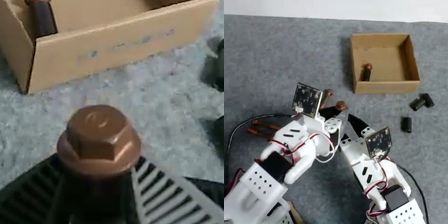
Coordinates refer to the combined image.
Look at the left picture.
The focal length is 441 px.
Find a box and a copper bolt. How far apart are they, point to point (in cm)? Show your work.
Box: pixel (124, 47), depth ≈ 30.7 cm
Copper bolt: pixel (97, 137), depth ≈ 11.4 cm
Gap across the image ≈ 4.1 cm
Depth gap = 30.7 − 11.4 = 19.3 cm
Distance = √(gap across the image² + depth gap²) = √(4.1² + 19.3²) = 19.7 cm
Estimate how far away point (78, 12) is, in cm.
35.1
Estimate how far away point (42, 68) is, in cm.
27.4
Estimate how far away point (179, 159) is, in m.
0.296
